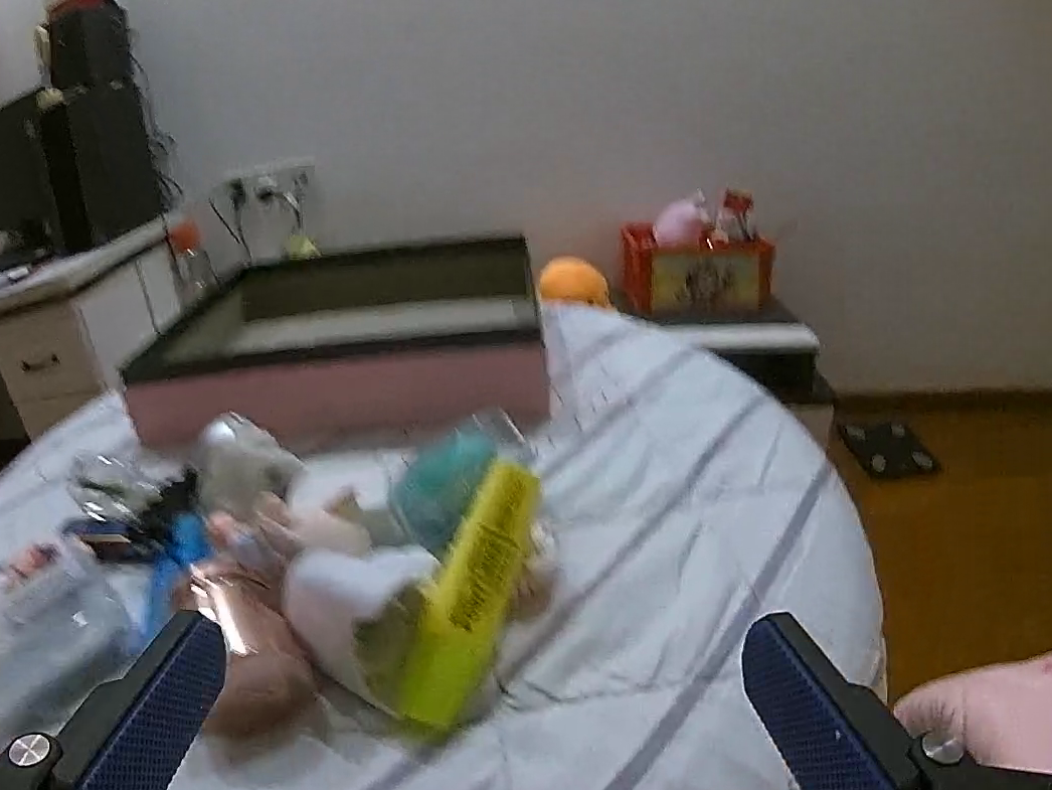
Planning a pinch grasp on the yellow highlighter-shaped box: how wide is it?
Answer:
2.8 centimeters
Could you estimate how far the yellow highlighter-shaped box is from the camera?
Answer:
20.6 centimeters
Using depth, how far is the yellow highlighter-shaped box at column 467, row 608 from the orange crate at column 723, row 277?
Answer:
123.1 centimeters
